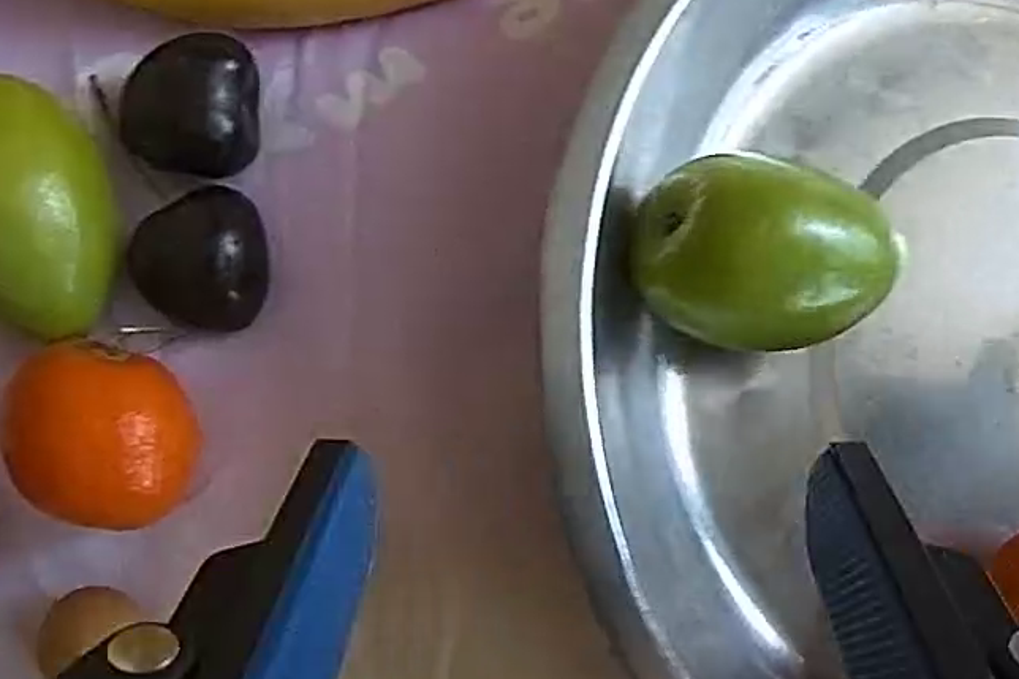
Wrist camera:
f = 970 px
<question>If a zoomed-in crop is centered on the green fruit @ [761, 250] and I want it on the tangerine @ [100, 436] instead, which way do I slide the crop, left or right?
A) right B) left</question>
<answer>B) left</answer>
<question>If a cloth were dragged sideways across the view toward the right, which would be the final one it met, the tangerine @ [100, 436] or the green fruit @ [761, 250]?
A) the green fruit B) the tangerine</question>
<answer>A) the green fruit</answer>
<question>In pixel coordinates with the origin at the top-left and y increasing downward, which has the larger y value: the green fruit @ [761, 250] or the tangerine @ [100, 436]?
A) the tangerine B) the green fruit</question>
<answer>A) the tangerine</answer>
